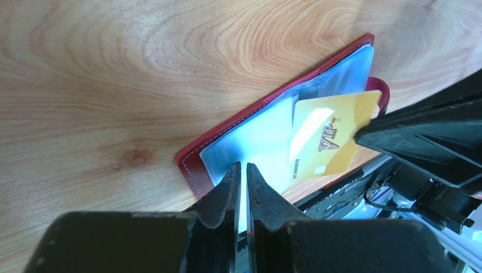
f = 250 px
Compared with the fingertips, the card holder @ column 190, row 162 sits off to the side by 2.7 centimetres to the left.
